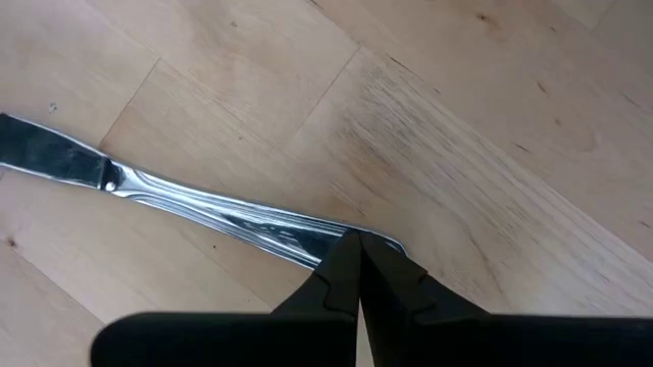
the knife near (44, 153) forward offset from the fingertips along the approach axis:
0.02 m
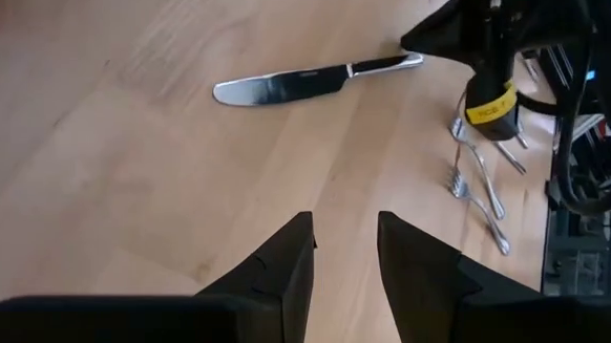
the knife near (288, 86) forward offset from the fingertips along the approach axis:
0.13 m
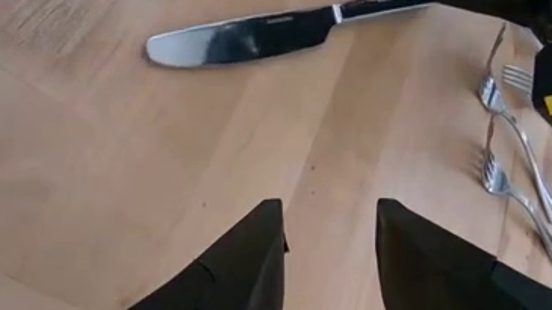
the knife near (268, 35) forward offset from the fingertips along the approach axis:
0.14 m
